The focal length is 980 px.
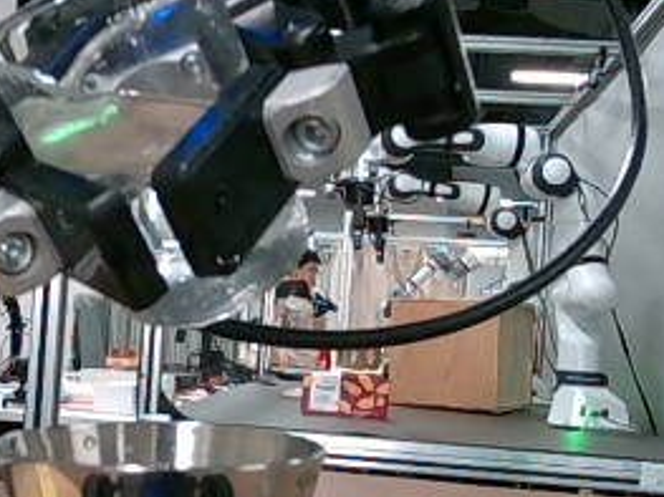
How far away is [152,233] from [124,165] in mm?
16

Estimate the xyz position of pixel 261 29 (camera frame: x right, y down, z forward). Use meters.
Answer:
(-0.017, -0.050, 0.232)

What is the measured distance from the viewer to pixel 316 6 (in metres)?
0.244

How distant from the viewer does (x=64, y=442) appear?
14.1cm

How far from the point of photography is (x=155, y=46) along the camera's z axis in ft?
0.695

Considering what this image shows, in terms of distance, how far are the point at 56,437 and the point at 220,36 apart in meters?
0.108

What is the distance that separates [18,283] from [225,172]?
0.171 feet

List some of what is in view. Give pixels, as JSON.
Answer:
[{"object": "beaker", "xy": [127, 71]}]

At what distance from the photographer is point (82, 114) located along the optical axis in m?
0.210

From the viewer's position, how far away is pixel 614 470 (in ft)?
6.206

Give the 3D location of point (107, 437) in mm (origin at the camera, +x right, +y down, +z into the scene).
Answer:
(-34, 29, 145)

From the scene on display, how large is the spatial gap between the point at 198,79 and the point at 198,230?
35mm

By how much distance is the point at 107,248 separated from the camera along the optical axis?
202 millimetres

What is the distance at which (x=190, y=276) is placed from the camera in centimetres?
21.3

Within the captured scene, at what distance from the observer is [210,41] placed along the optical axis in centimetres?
21.6
